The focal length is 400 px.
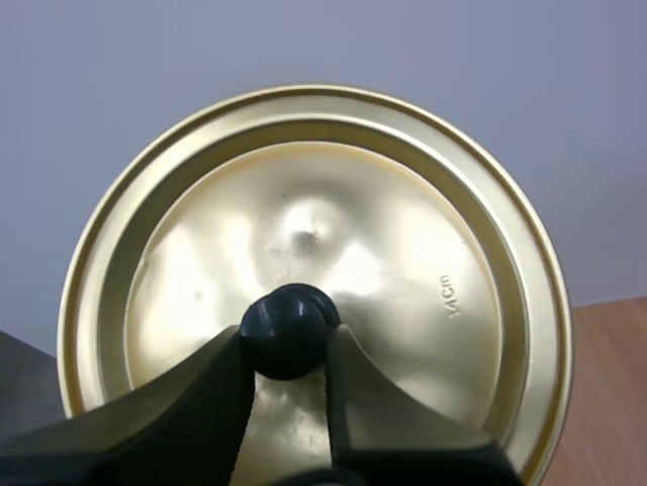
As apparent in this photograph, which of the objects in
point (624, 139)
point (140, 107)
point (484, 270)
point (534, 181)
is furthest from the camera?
point (534, 181)

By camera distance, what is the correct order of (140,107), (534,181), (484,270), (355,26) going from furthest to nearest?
(534,181) > (140,107) > (355,26) > (484,270)

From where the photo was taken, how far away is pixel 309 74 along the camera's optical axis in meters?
0.208

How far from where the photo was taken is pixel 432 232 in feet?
0.484

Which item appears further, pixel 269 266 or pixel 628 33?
pixel 628 33

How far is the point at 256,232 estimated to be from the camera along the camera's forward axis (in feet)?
0.502

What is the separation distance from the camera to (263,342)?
11.7cm

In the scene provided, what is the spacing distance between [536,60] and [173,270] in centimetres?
21.3

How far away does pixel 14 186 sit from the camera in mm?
262

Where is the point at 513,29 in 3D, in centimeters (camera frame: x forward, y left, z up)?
(19.5, -9.1, 10.6)

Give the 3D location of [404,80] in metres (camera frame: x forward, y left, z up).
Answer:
(0.216, -0.041, 0.089)

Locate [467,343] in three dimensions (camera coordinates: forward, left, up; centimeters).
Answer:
(14.1, -4.9, -3.6)

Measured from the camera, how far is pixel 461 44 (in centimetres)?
19.9

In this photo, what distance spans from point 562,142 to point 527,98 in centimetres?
6.1

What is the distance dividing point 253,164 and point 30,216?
0.779 feet

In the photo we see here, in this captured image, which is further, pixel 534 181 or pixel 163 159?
pixel 534 181

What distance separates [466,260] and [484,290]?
0.012 meters

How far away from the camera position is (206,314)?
0.149 m

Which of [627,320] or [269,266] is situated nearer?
[269,266]

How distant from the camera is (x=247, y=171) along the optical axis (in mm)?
156

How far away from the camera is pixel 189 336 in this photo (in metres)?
0.149

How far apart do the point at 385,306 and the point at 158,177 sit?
0.325ft
